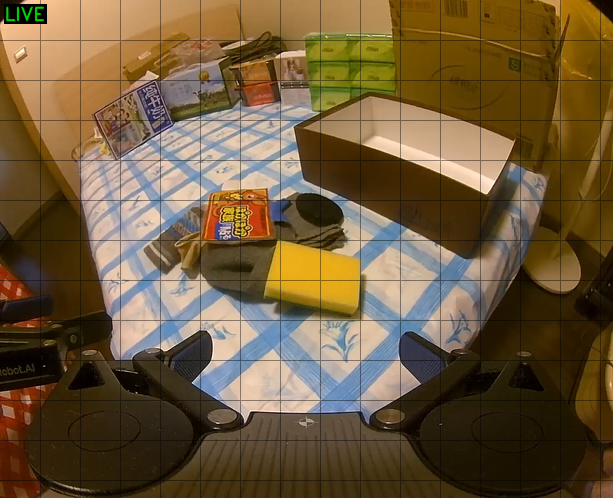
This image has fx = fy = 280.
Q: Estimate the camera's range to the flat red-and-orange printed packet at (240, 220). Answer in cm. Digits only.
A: 43.0
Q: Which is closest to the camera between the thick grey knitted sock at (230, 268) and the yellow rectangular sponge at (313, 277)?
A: yellow rectangular sponge
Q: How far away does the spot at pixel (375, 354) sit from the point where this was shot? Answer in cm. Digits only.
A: 31.2
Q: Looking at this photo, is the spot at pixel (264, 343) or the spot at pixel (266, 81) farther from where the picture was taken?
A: spot at pixel (266, 81)
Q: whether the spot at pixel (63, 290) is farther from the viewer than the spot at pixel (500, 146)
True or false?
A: True.
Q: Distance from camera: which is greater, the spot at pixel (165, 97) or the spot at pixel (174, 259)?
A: spot at pixel (165, 97)
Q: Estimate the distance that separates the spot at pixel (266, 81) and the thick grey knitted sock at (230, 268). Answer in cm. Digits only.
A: 79.7
